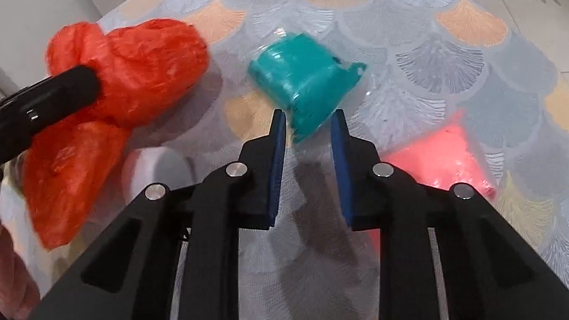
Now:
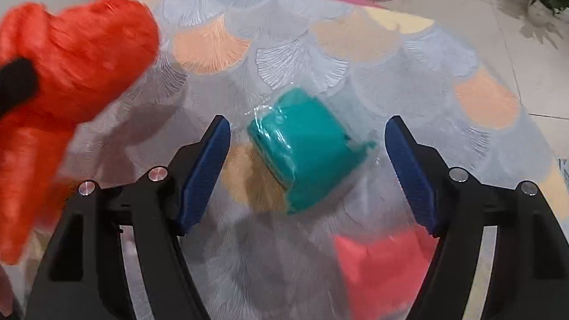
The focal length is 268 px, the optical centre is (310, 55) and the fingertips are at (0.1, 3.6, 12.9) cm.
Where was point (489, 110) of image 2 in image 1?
[476, 31]
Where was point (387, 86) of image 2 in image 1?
[372, 23]
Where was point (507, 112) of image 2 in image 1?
[496, 32]
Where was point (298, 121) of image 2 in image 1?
[292, 53]
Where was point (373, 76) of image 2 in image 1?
[358, 17]
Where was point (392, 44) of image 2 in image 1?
out of view
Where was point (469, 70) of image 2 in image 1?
[450, 1]
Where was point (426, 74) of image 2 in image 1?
[408, 9]
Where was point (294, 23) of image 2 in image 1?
out of view
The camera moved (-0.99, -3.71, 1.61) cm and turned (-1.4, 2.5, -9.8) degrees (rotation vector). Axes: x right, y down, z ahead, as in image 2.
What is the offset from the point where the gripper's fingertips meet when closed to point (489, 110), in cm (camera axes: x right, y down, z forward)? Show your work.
Match in image 1: (476, 31)
Lens distortion: too large to triangulate
Depth ≈ 14.2 cm
Right of the camera ≈ 11.6 cm
Down from the camera ≈ 3.6 cm
From the fingertips = (right, down, depth) − fingertips = (11.6, 3.6, 14.2) − (0.1, 3.6, 12.9) = (11.5, 0.0, 1.3) cm
Would closing now pinch that exact spot? no
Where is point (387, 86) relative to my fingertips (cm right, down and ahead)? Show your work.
Match in image 1: (372, 23)
Lens distortion: small
With the camera's turn undone = (372, 23) rotated by (1.4, -2.5, 9.8) degrees = (365, 27)
Disparity in y = 27 − 86 = -59 px
Pixels from centre = 27 − 55 = -28 px
Depth = (focal length × move down − pixels from centre × move ahead) ÷ disparity = (268 × (-3.71) − (-28) × 1.61) ÷ (-59) = (-994.28 − (-45.08)) ÷ (-59) = -949.2 ÷ (-59) = 16.1 cm
Right of the camera ≈ 4.8 cm
Down from the camera ≈ 1.9 cm
From the fingertips = (right, down, depth) − fingertips = (4.8, 1.9, 16.1) − (0.1, 3.6, 12.9) = (4.7, -1.7, 3.2) cm
Would closing now pinch that exact spot? no
